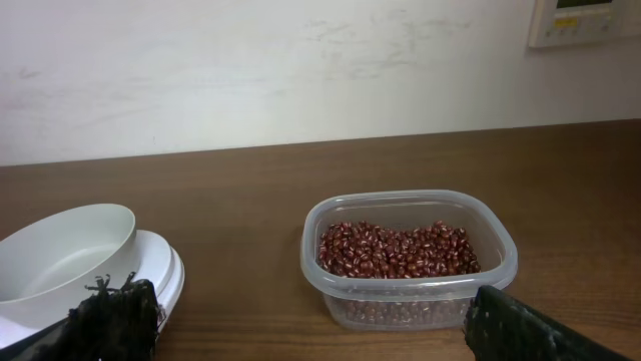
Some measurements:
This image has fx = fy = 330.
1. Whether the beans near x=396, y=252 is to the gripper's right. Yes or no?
yes
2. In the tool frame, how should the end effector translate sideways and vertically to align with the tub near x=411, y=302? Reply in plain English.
Aligning the claw with the tub near x=411, y=302 in gripper coordinates takes 2.4 in to the right and 3.7 in down.
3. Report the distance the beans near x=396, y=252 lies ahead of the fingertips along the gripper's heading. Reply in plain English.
The beans near x=396, y=252 are 6.1 in ahead.
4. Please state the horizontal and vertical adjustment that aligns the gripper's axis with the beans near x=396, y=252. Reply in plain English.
Move 2.6 in to the right and 3.9 in down.
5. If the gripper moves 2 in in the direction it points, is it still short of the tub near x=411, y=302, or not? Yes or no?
yes
